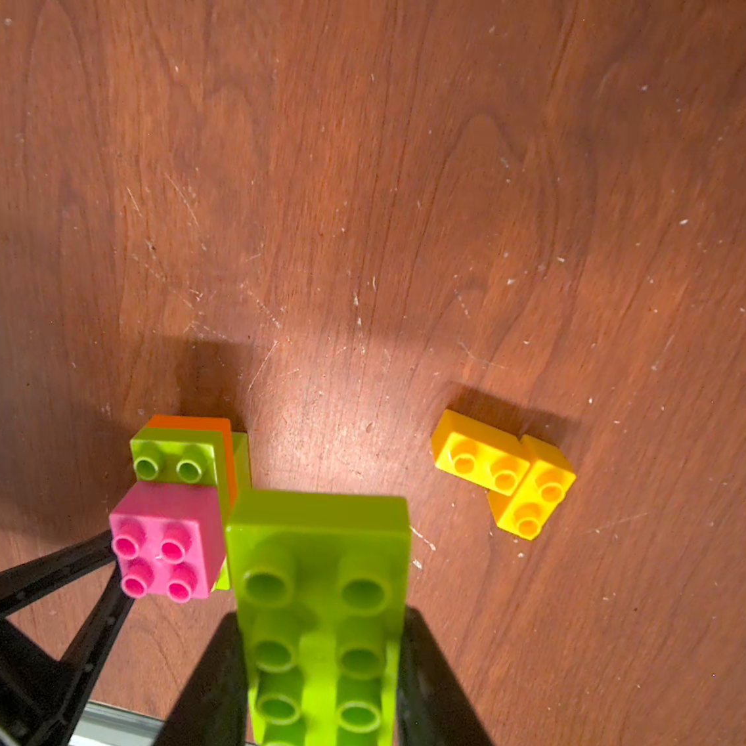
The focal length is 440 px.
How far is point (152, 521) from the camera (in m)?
0.150
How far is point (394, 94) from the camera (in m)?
0.143
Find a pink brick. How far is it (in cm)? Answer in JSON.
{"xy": [166, 518], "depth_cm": 15.0}
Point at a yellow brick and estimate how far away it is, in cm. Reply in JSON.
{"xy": [521, 513], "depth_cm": 16.8}
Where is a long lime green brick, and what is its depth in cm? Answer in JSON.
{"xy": [319, 551], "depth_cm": 7.5}
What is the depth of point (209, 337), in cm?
18.1
